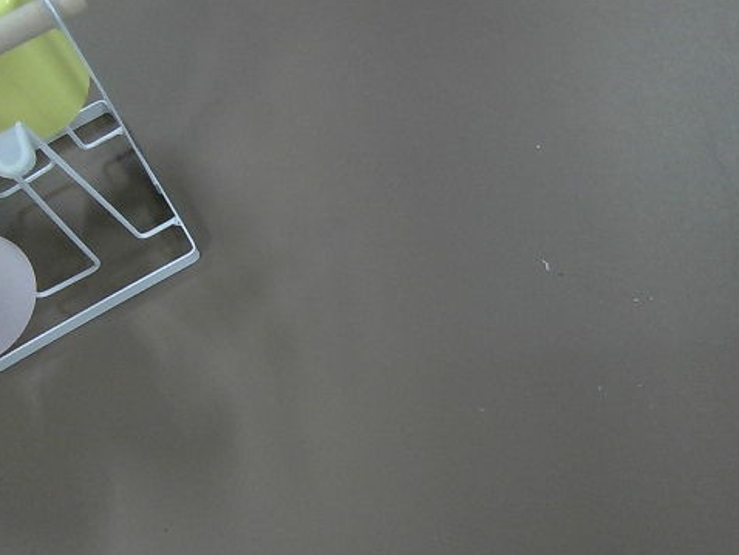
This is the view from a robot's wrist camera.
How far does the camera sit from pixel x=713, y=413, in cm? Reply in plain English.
The range from the camera to pixel x=713, y=413 is 44.3 cm.
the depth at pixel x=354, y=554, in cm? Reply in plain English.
Along the camera's viewing axis, pixel x=354, y=554 is 40.6 cm out.
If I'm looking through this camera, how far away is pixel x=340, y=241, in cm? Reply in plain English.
The distance from the camera to pixel x=340, y=241 is 47.1 cm.
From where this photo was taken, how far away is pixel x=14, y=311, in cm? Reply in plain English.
Pixel x=14, y=311 lies at roughly 35.2 cm from the camera.
